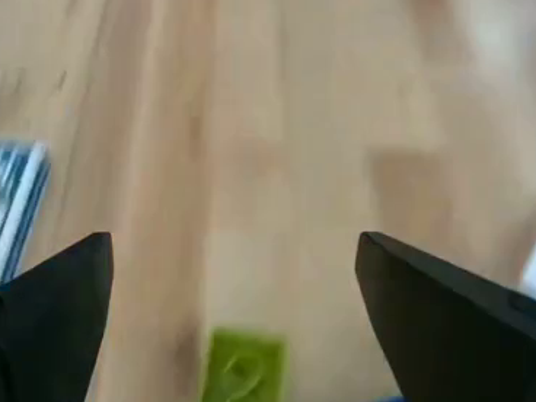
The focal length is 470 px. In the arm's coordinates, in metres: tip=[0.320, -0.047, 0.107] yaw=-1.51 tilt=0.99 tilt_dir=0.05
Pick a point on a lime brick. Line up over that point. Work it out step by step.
Lime brick: pixel (239, 376)
Going straight down, the gripper lands at: (224, 375)
Offset right in the picture ≈ 0.006 m
Offset up in the picture ≈ 0.000 m
Picture right, in the arm's axes = (cos(yaw), sin(yaw)) = (cos(-1.51), sin(-1.51)) = (0.061, -0.998)
Picture up, in the arm's axes = (-sin(yaw), cos(yaw)) = (0.998, 0.061)
Move = offset right × picture right + offset up × picture up = 0.006 × (0.061, -0.998) + 0.000 × (0.998, 0.061) = (0.000, -0.006) m
New position = tip + move = (0.320, -0.047) + (0.000, -0.006) = (0.320, -0.053) m
Distance to move = √(0.000² + (-0.006)²) = 0.006 m
Already lined up (within 0.02 m)? 0.006 < 0.02, so yes
